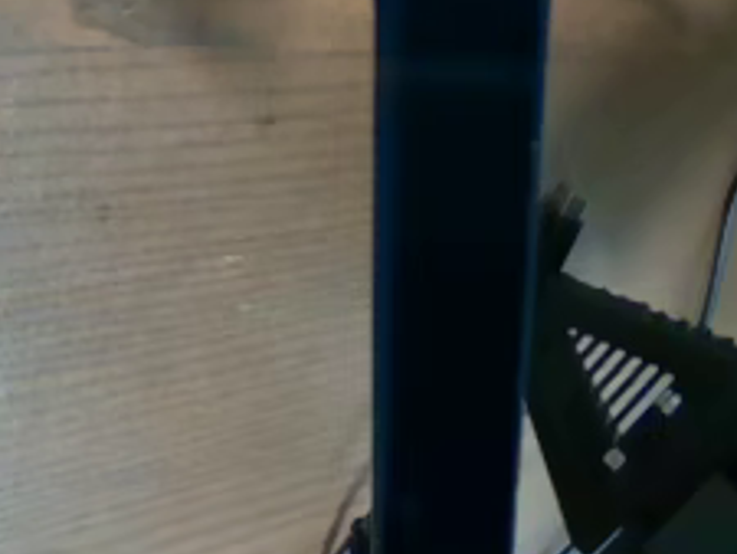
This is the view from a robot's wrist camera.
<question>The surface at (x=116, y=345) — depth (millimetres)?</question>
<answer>The surface at (x=116, y=345) sits about 239 mm away.</answer>
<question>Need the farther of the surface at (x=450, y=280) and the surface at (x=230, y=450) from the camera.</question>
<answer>The surface at (x=230, y=450).</answer>
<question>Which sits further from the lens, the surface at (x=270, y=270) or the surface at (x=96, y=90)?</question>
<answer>The surface at (x=270, y=270) is the more distant one.</answer>
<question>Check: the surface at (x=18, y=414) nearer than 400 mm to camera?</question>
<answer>yep</answer>
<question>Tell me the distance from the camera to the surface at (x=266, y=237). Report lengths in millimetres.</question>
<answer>Estimated at 248 mm.</answer>
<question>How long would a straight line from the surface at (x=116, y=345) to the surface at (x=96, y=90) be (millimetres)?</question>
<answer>I'd say 66 mm.</answer>
